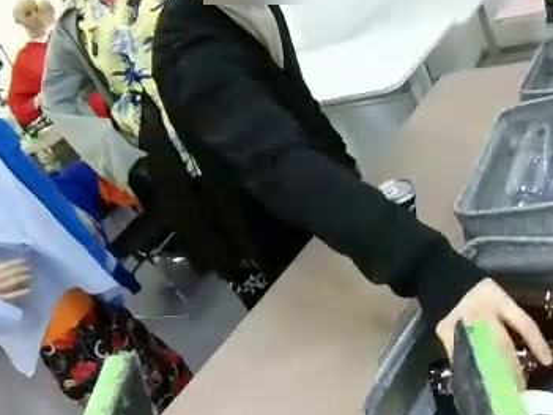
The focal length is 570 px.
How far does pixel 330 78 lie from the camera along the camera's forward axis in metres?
1.979

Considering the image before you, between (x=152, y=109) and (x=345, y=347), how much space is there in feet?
3.011

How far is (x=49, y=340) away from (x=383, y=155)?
744mm

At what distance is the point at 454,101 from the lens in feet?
3.958

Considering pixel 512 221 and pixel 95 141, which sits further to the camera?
pixel 95 141

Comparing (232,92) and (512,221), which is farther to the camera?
(232,92)

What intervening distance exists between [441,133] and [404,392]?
671 mm

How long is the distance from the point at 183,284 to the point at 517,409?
9.140 ft

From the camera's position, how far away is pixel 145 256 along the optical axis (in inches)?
102.69

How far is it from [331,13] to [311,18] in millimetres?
155

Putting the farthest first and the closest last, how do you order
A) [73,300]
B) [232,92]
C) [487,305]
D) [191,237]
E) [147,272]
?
[147,272] > [191,237] > [73,300] > [232,92] > [487,305]

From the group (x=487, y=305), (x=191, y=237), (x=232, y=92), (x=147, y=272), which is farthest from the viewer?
(x=147, y=272)

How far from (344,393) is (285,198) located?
0.797 ft

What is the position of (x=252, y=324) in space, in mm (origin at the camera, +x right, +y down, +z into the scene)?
(-35, 174, 839)

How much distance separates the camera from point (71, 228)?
1.051 metres

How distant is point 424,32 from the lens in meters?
2.027

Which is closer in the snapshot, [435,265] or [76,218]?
[435,265]

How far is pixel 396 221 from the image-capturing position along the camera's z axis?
23.93 inches

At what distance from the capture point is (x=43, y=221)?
96.2 centimetres

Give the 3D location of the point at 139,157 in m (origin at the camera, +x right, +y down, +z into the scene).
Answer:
(-0.354, -0.130, 1.447)

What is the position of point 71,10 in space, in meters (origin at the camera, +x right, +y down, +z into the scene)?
(-0.568, -0.548, 1.458)

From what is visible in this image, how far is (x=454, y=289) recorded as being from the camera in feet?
1.819

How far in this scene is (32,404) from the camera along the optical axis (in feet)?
6.977
